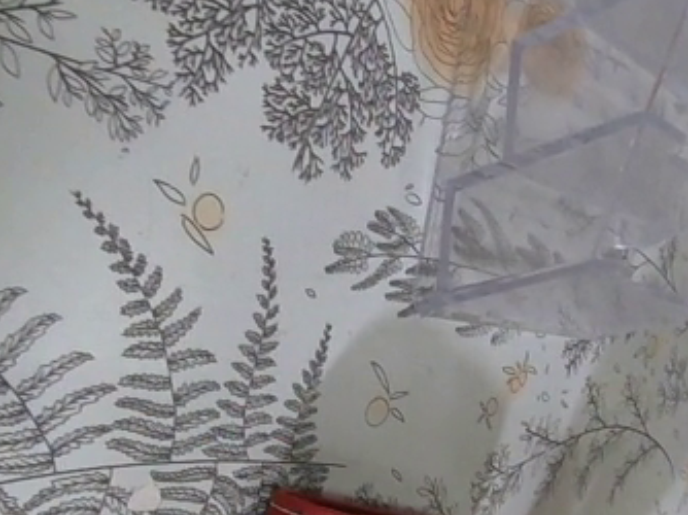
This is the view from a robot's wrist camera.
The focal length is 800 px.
Of the pair point (528, 79) and point (373, 227), the one farther out is point (528, 79).
The image puts point (470, 217) at a depth of 219 millimeters.
The scene depth at point (178, 54) is 151 millimeters.
The distance separating point (470, 217) and point (491, 460) is roughly 78 millimeters.
The camera's distance to point (491, 460) comes out to 244 millimeters.
Measured in 3D, the distance from point (178, 54) to point (246, 190) is 30 millimeters.
